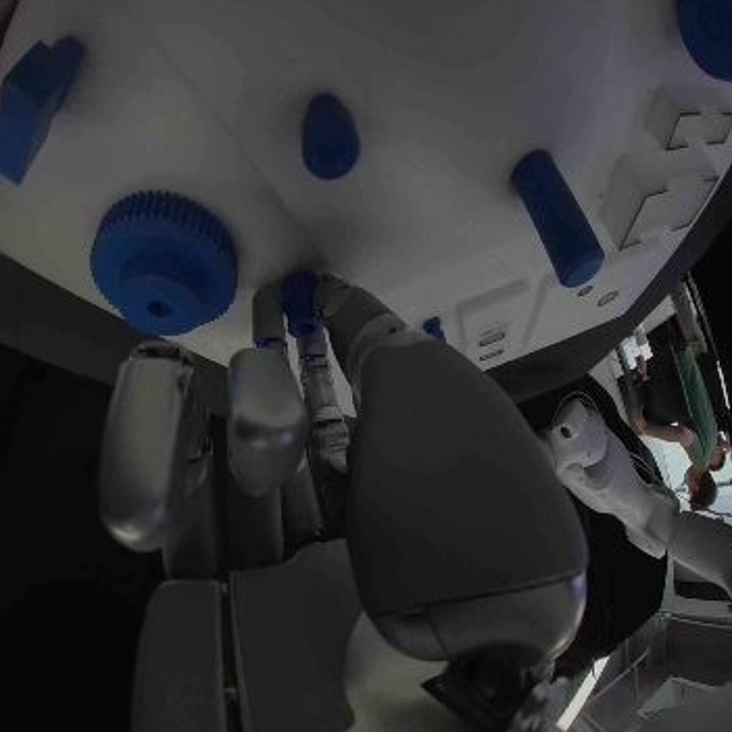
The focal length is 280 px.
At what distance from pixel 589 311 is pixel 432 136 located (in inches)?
10.16

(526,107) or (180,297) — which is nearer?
(526,107)

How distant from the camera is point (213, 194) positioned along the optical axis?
8.2 cm

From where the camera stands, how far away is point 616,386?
4.169 ft

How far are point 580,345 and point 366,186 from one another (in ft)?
1.34

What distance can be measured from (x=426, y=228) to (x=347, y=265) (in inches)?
1.35

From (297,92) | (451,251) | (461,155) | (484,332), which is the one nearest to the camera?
(297,92)

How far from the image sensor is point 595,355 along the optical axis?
43.6cm

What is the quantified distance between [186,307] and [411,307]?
129 mm

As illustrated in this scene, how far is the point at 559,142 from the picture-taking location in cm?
7.0

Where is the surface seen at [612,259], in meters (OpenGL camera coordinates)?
(0.181, 0.064, -0.152)

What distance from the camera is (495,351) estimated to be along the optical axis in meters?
0.25

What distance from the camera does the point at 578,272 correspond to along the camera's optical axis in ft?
0.22

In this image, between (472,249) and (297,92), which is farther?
(472,249)

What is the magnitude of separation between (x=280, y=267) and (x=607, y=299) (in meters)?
0.28

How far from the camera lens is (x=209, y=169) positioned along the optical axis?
0.243 ft

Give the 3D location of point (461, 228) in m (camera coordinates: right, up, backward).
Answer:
(0.038, 0.044, -0.102)

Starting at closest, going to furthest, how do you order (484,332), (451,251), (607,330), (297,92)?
(297,92) < (451,251) < (484,332) < (607,330)

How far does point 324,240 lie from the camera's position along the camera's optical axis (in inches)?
3.82

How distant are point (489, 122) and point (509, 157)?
16 millimetres

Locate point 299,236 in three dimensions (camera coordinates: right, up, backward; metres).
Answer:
(-0.028, 0.043, -0.110)

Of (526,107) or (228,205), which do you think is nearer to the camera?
(526,107)

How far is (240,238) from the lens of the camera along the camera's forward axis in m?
0.10
